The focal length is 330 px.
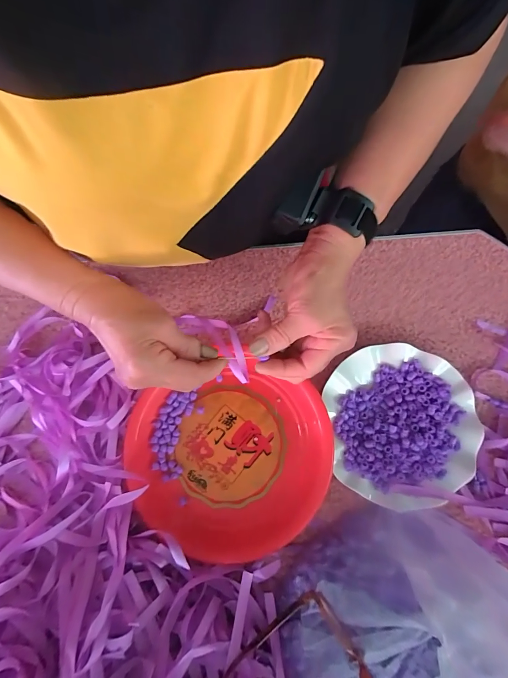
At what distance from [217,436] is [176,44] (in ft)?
1.144

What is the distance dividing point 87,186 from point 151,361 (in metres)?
0.129

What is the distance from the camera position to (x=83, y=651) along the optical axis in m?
0.265

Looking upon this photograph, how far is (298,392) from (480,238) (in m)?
0.348

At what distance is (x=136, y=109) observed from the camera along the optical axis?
0.557 ft

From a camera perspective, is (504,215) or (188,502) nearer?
(188,502)

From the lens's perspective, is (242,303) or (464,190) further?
(464,190)

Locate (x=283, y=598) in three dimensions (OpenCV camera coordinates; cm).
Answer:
(3.1, 27.2, 34.2)

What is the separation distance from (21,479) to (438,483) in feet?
1.575

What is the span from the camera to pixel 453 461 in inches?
14.83

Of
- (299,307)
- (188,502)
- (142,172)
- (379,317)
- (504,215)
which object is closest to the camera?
(142,172)

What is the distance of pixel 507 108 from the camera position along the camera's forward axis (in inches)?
19.34

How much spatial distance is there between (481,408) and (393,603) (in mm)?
247

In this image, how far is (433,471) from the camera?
37.1cm

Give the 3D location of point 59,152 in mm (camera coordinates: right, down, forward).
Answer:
(-99, -94, 171)

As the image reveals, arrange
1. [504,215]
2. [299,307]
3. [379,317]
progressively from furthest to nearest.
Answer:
[504,215] → [379,317] → [299,307]

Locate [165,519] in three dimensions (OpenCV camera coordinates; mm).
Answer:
(-97, 198, 360)

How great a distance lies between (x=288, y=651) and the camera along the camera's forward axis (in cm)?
30.9

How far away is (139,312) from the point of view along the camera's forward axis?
271mm

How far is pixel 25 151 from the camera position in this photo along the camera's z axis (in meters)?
0.170

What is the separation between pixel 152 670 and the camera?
27.7 centimetres

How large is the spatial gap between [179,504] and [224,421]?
104 mm
